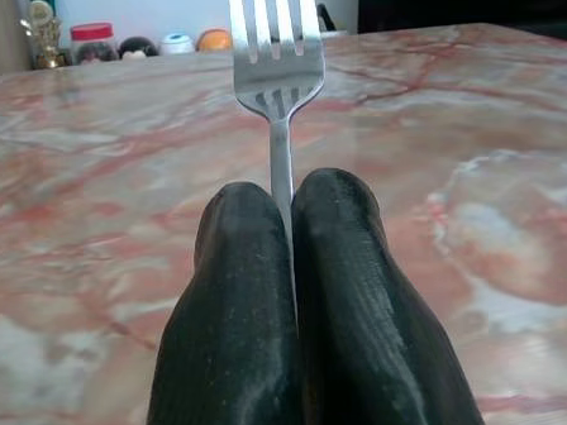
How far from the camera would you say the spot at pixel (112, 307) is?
about 27.0 cm
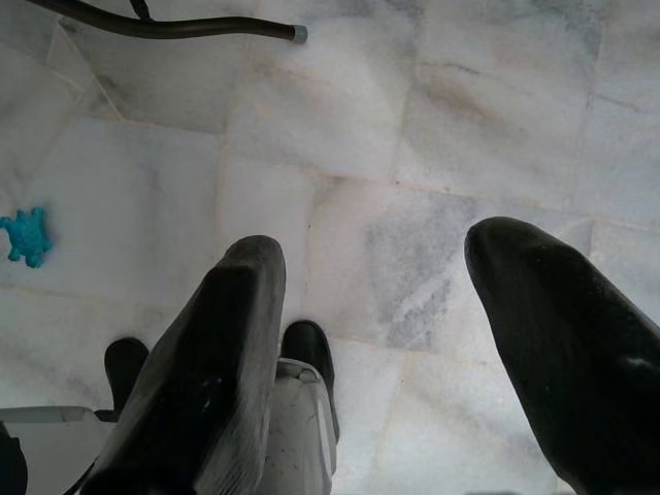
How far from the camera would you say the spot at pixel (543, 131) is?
about 66.2 cm
